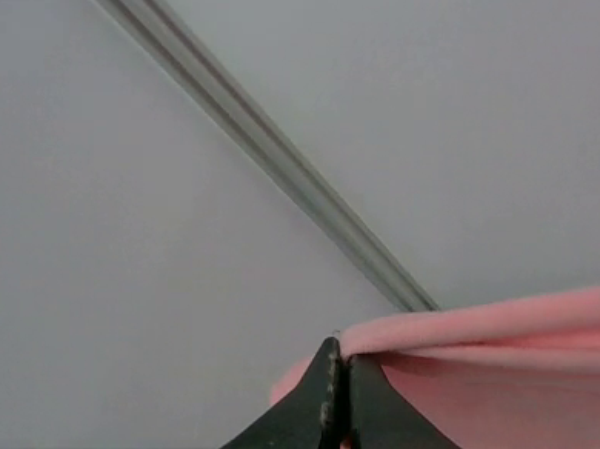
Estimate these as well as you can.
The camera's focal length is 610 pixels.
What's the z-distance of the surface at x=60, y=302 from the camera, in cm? 43.5
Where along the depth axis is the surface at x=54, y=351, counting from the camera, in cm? 42.4
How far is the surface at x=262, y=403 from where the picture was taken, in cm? 56.1
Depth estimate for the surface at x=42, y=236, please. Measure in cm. 43.6
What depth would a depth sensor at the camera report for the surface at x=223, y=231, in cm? 57.0
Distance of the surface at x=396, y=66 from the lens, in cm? 51.9
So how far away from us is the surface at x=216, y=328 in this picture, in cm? 53.7
